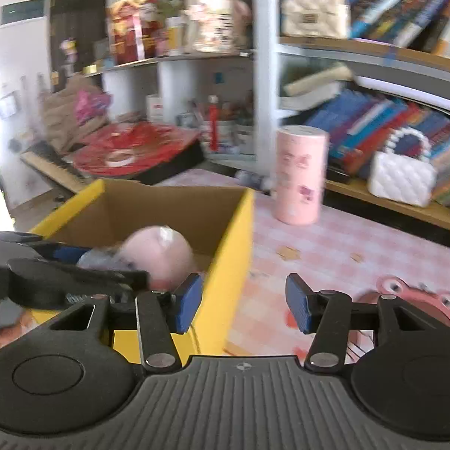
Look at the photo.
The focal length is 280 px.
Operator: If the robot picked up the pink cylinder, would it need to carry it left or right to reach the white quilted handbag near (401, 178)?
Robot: Right.
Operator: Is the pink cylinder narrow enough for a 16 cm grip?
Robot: Yes.
